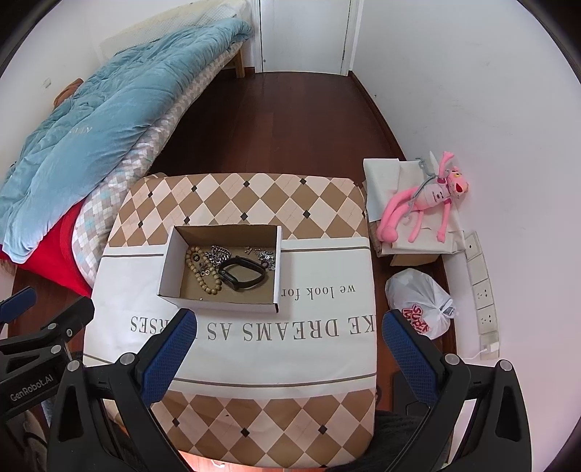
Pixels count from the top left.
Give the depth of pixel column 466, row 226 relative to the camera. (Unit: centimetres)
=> 62.4
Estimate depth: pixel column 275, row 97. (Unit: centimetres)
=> 146.5
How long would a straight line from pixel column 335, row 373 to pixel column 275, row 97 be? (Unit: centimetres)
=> 179.8
